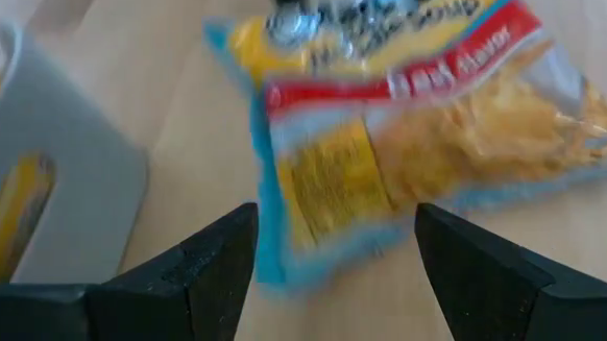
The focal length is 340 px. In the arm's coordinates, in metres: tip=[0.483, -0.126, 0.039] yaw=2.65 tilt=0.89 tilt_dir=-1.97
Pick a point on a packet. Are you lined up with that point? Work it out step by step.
Packet: at (416, 122)
Going straight down, the gripper lands at: (337, 230)
Offset right in the image ≈ 0.031 m
Offset up in the image ≈ 0.034 m
Image right, in the arm's axes = (cos(yaw), sin(yaw)) = (cos(2.65), sin(2.65)) = (-0.882, 0.472)
Image up, in the arm's axes = (-sin(yaw), cos(yaw)) = (-0.472, -0.882)
Move = offset right × image right + offset up × image up = 0.031 × (-0.882, 0.472) + 0.034 × (-0.472, -0.882) = (-0.043, -0.015) m
Target = tip + move = (0.483, -0.126) + (-0.043, -0.015) = (0.440, -0.141) m
Distance to move = √((-0.043)² + (-0.015)²) = 0.046 m
Lined up (within 0.02 m)? 0.046 ≥ 0.02, so no
